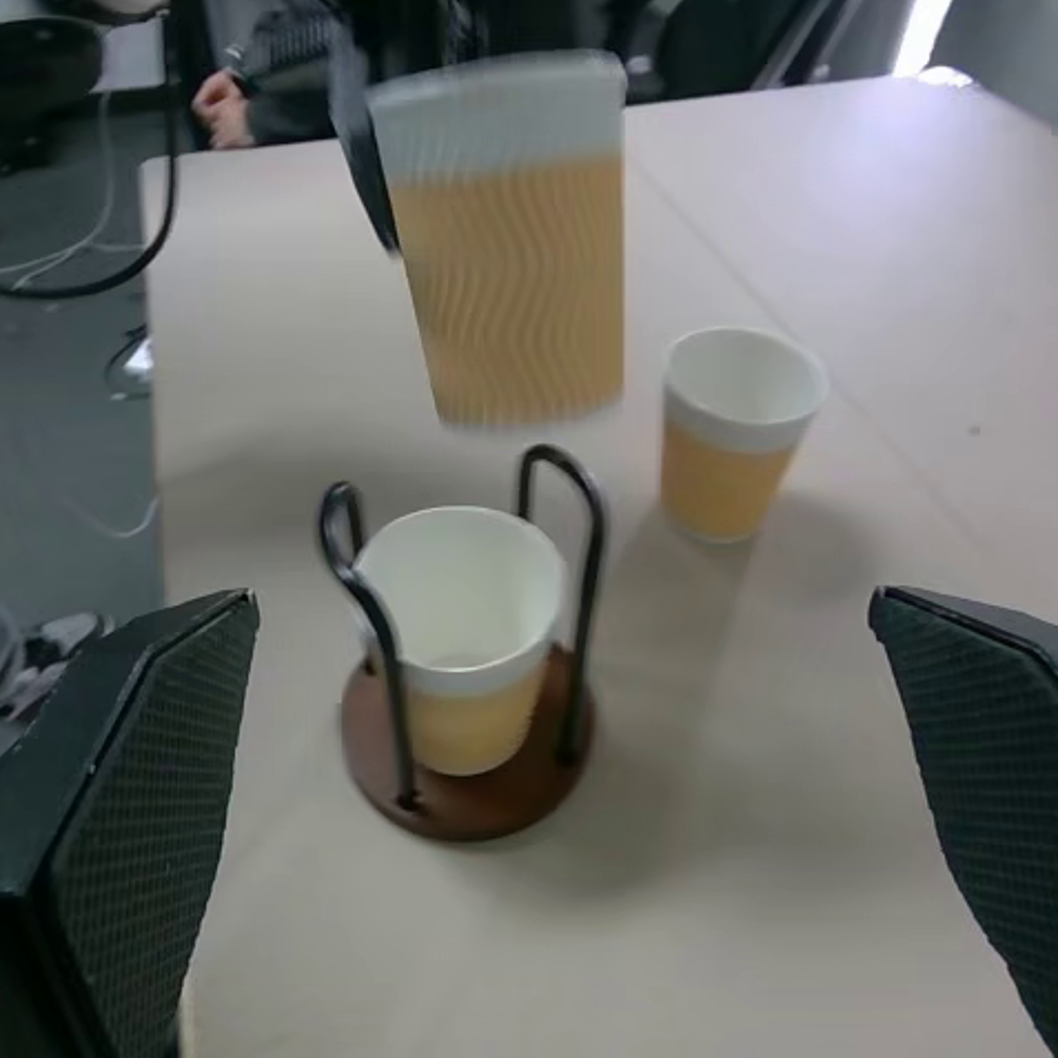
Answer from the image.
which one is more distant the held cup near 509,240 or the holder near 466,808 The holder, it's more distant.
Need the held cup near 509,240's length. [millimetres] around 87 millimetres
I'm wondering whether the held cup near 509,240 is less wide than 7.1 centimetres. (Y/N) Y
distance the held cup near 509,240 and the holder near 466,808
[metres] 0.213 metres or so.
